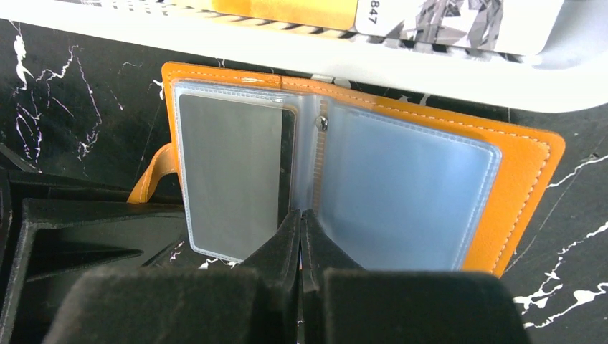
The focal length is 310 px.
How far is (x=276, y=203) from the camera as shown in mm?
142

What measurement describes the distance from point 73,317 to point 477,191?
121mm

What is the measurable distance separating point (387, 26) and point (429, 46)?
0.01 m

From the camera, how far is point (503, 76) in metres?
0.07

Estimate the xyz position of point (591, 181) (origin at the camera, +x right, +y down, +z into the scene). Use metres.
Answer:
(0.104, 0.002, 0.111)

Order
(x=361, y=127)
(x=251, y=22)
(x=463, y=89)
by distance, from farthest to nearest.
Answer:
(x=361, y=127) > (x=251, y=22) > (x=463, y=89)

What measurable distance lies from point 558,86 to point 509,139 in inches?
1.60

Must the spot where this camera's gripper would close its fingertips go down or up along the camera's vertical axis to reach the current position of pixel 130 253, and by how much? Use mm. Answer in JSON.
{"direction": "down", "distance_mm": 19}

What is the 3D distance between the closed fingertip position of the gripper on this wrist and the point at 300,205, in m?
0.008

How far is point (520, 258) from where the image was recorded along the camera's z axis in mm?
133

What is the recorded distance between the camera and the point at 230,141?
0.14 m

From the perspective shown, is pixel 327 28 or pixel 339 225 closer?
pixel 327 28

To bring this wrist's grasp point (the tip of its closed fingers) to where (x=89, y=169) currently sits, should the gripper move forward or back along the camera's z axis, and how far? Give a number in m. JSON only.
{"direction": "forward", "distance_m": 0.058}

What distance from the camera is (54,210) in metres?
0.12

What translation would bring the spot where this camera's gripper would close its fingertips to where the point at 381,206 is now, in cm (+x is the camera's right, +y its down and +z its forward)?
(3.4, -0.6, -1.8)

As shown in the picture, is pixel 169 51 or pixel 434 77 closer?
pixel 434 77

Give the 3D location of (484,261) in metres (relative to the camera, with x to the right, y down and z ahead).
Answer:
(0.075, 0.036, 0.128)

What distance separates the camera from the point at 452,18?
0.297 ft

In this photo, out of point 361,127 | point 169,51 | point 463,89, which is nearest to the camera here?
point 463,89

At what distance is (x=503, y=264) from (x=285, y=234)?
9.2cm

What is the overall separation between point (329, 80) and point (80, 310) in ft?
0.36

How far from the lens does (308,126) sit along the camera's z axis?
0.422ft

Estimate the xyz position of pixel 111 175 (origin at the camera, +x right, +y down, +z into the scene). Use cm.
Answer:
(-12.7, 0.0, 20.2)

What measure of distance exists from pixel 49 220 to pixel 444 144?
5.72 inches

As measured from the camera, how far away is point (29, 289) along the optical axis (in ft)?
0.39

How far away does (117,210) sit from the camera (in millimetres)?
138

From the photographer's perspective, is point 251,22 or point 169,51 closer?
point 251,22
